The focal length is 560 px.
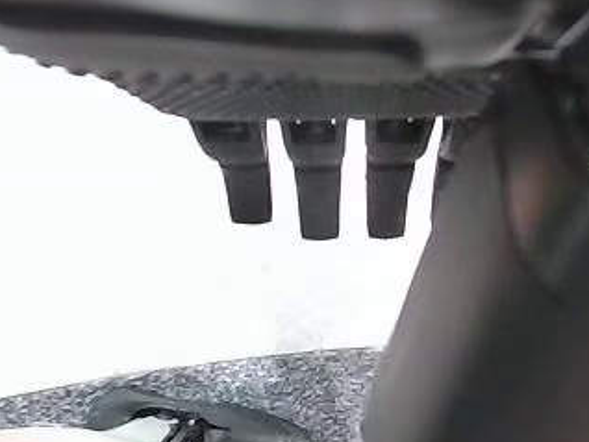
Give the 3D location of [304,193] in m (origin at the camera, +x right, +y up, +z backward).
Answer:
(0.003, 0.008, -0.178)

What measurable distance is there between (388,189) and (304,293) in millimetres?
372

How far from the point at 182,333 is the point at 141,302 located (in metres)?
0.047

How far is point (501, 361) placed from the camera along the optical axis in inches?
2.27

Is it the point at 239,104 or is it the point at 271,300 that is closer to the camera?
the point at 239,104

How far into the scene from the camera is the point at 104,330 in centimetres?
52.2

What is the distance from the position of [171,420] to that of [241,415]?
0.061m

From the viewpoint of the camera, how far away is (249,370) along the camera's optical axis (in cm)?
52.0

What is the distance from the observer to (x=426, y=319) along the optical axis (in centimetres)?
6.8

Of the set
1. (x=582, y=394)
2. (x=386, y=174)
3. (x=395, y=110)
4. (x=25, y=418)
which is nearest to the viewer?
(x=582, y=394)

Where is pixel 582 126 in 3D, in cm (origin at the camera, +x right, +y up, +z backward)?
(2.9, 0.9, -5.4)

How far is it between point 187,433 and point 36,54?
42.3 cm

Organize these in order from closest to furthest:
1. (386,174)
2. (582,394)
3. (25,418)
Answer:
(582,394), (386,174), (25,418)

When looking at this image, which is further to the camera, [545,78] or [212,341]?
[212,341]

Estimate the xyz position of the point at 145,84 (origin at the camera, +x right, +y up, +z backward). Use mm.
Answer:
(-19, 17, -77)

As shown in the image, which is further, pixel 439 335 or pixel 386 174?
pixel 386 174

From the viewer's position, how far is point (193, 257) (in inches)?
21.32

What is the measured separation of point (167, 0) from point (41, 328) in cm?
52.2

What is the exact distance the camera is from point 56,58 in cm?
6.7

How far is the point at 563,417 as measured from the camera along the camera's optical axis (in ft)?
0.187

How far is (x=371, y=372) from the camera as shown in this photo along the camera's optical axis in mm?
527

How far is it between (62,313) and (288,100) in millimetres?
499

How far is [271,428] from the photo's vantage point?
0.487 meters
